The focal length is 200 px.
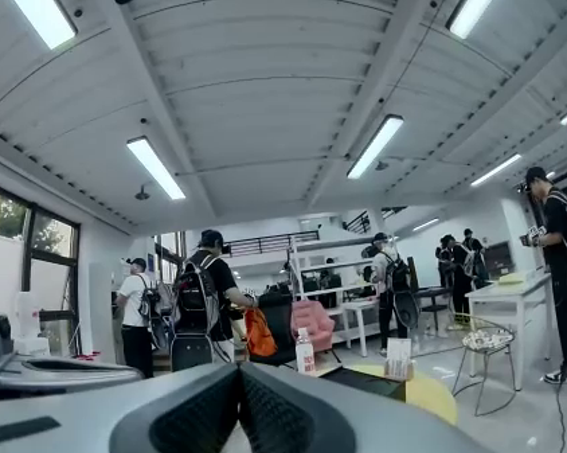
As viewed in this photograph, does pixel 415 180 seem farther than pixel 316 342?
Yes

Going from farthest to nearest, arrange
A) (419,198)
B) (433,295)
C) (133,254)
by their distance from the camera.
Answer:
(419,198) → (133,254) → (433,295)

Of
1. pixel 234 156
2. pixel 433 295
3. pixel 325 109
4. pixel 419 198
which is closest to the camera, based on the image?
pixel 325 109

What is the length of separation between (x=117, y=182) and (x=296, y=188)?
296.2 cm

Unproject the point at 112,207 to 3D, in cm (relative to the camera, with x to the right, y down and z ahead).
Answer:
(-299.2, -47.0, 289.0)

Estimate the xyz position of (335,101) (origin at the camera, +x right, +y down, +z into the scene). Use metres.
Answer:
(0.579, -1.342, 2.117)

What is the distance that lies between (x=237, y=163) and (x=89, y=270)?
9.250ft

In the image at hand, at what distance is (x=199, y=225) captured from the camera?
3.932 metres

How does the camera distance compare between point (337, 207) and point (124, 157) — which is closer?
point (124, 157)

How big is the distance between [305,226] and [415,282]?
3666 mm

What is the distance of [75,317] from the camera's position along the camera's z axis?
1.917 metres

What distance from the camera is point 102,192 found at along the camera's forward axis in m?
2.463

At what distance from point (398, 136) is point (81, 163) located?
4.189 meters

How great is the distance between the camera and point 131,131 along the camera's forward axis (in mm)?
1753

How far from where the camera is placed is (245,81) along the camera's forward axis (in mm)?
1703

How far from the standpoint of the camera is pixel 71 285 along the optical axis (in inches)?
81.02

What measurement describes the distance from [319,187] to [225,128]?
188.7 cm

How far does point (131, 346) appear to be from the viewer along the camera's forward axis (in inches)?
71.10

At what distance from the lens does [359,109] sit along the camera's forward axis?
209.3 cm

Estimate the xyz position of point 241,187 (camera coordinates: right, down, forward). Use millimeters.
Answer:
(-701, -673, 3435)

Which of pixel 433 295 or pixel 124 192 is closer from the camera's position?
pixel 124 192

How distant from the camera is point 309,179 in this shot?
361.2cm

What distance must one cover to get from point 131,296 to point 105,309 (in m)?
0.682
